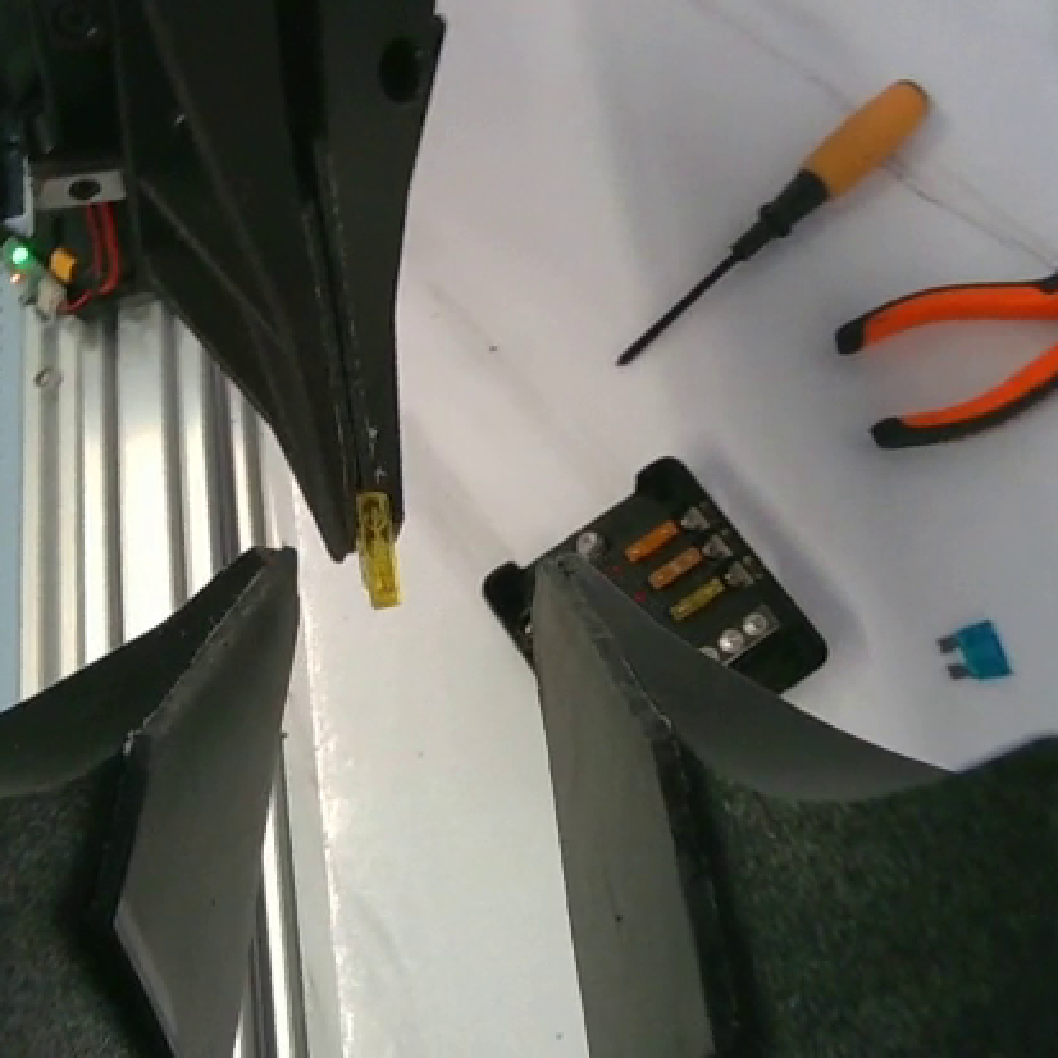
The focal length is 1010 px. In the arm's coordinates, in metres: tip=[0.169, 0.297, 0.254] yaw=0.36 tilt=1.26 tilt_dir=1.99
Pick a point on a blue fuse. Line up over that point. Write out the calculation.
Blue fuse: pixel (979, 649)
Going straight down, the gripper lands at: (548, 735)
Gap right in the picture ≈ 0.147 m
Gap up in the picture ≈ 0.024 m
Picture right, in the arm's axes = (cos(yaw), sin(yaw)) = (cos(0.36), sin(0.36)) = (0.936, 0.352)
Picture up, in the arm's axes = (-sin(yaw), cos(yaw)) = (-0.352, 0.936)
Move = gap right × picture right + gap up × picture up = 0.147 × (0.936, 0.352) + 0.024 × (-0.352, 0.936) = (0.129, 0.074) m
New position = tip + move = (0.169, 0.297) + (0.129, 0.074) = (0.298, 0.371) m
Distance to move = √(0.129² + 0.074²) = 0.149 m
Lined up before moving (within 0.02 m)? 0.149 ≥ 0.02, so no
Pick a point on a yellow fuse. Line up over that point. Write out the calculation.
Yellow fuse: pixel (377, 539)
Going straight down, the gripper lands at: (548, 735)
Gap right in the picture ≈ -0.009 m
Gap up in the picture ≈ 0.013 m
Picture right, in the arm's axes = (cos(yaw), sin(yaw)) = (cos(0.36), sin(0.36)) = (0.936, 0.352)
Picture up, in the arm's axes = (-sin(yaw), cos(yaw)) = (-0.352, 0.936)
Move = gap right × picture right + gap up × picture up = -0.009 × (0.936, 0.352) + 0.013 × (-0.352, 0.936) = (-0.013, 0.009) m
New position = tip + move = (0.169, 0.297) + (-0.013, 0.009) = (0.156, 0.306) m
Distance to move = √((-0.013)² + 0.009²) = 0.016 m
Lined up before moving (within 0.02 m)? 0.016 < 0.02, so yes
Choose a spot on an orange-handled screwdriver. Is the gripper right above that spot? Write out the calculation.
Orange-handled screwdriver: pixel (877, 129)
Going straight down, the gripper lands at: (548, 735)
Gap right in the picture ≈ 0.141 m
Gap up in the picture ≈ 0.222 m
Picture right, in the arm's axes = (cos(yaw), sin(yaw)) = (cos(0.36), sin(0.36)) = (0.936, 0.352)
Picture up, in the arm's axes = (-sin(yaw), cos(yaw)) = (-0.352, 0.936)
Move = gap right × picture right + gap up × picture up = 0.141 × (0.936, 0.352) + 0.222 × (-0.352, 0.936) = (0.054, 0.257) m
New position = tip + move = (0.169, 0.297) + (0.054, 0.257) = (0.223, 0.554) m
Distance to move = √(0.054² + 0.257²) = 0.263 m
Lined up (within 0.02 m)? 0.263 ≥ 0.02, so no
